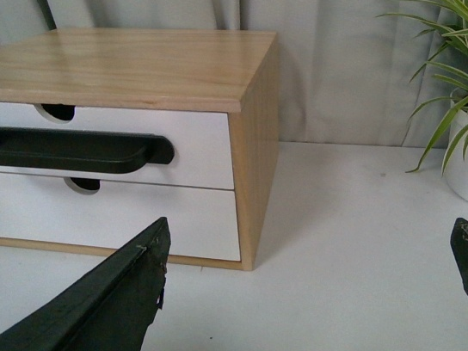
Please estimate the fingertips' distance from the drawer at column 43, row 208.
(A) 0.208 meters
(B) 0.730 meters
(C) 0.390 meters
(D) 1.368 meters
C
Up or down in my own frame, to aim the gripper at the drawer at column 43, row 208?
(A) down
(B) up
A
